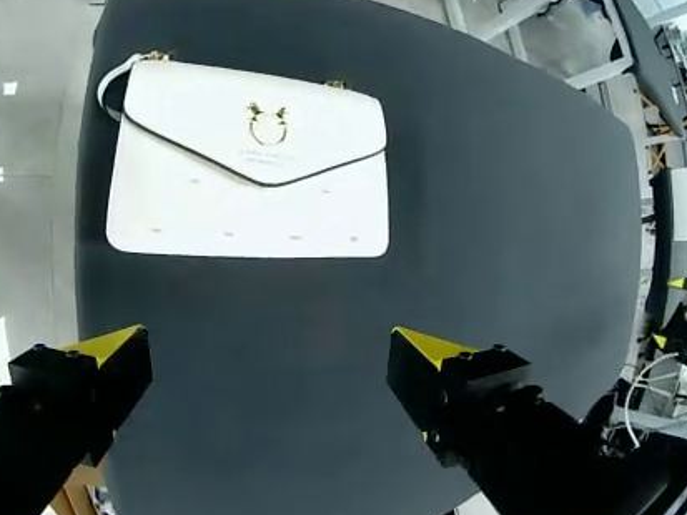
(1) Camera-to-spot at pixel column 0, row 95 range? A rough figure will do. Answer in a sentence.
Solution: The depth is 25 inches.
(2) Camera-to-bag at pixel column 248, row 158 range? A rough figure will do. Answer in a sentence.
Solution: The depth is 8 inches.
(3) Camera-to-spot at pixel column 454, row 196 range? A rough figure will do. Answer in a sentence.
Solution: The depth is 15 inches.
